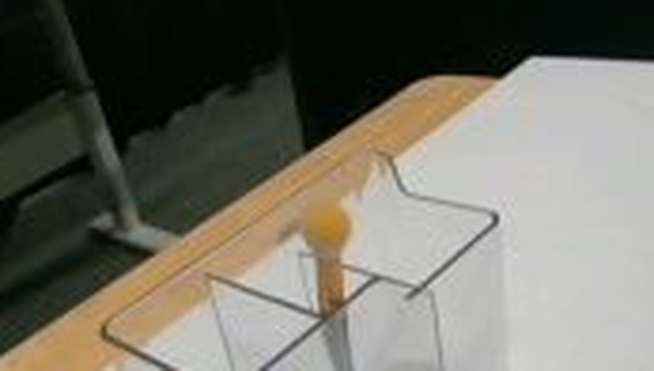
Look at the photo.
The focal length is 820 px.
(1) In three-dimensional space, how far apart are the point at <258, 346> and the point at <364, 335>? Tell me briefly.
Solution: Roughly 3.9 cm.
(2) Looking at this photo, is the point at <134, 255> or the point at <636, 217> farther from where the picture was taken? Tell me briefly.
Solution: The more distant is the point at <134, 255>.
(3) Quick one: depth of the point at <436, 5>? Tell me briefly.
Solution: About 128.6 cm.
